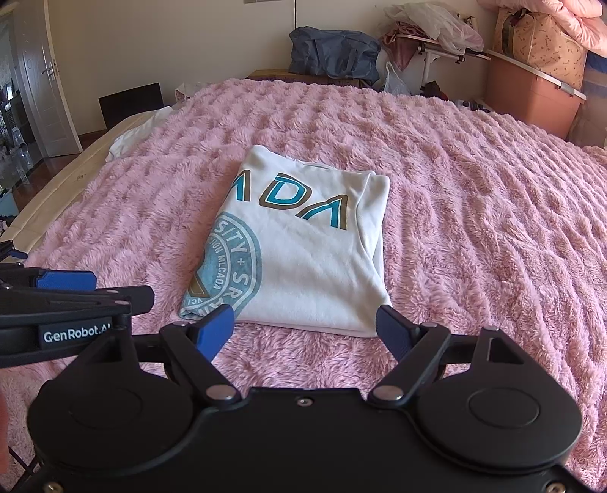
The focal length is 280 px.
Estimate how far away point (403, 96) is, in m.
0.899
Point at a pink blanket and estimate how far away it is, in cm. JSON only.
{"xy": [496, 230], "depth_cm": 40.3}
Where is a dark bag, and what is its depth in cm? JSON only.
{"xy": [332, 54], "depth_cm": 131.6}
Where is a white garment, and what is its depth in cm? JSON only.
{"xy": [294, 254], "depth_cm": 33.0}
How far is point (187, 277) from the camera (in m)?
0.344
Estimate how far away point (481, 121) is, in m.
0.758
